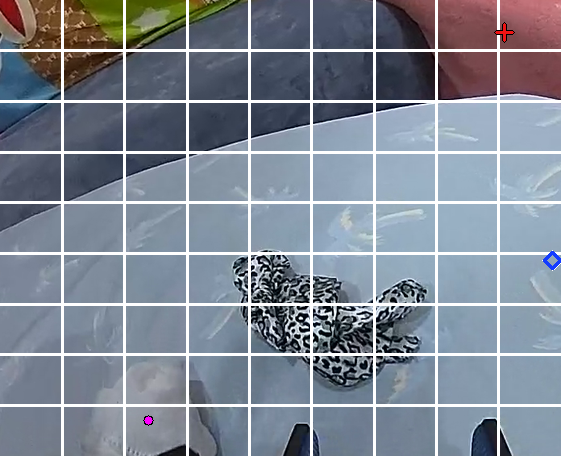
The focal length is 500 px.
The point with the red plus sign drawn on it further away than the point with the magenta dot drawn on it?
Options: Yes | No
Yes
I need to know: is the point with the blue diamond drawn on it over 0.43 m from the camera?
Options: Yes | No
No
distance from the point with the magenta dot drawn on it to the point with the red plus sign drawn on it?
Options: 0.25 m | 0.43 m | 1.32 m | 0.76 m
0.43 m
